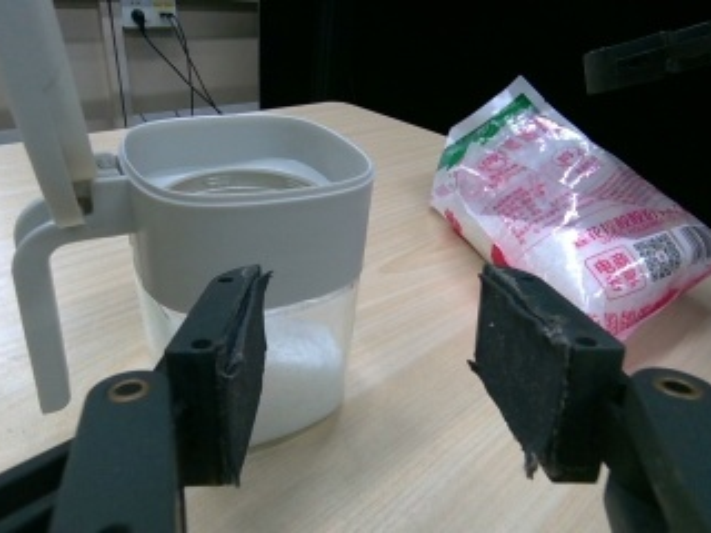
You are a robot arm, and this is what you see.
Prompt: How much is the distance from point (434,223) to point (92,89)? (Unit: millimetres) Just the number.
Response: 1405

Prompt: depth from camera for point (92,89)
(Unit: millimetres) Just the number.
Response: 1375

Prompt: What's the z-distance of point (78,265) from the camera? (Unit: millimetres) Just the number.
Response: 264

Prompt: Estimate the distance from the camera to point (172,363). (Unit: millimetres) Just the number.
Response: 70

Prompt: Say the depth of point (607,172). (Unit: millimetres) Just the number.
Response: 308

Prompt: How far does point (605,443) lie from the point of view of this shot? (Unit: millimetres) Just the number.
Response: 73

Prompt: From the camera, how far is point (136,245)? (Unit: millimetres) Just the number.
Response: 136

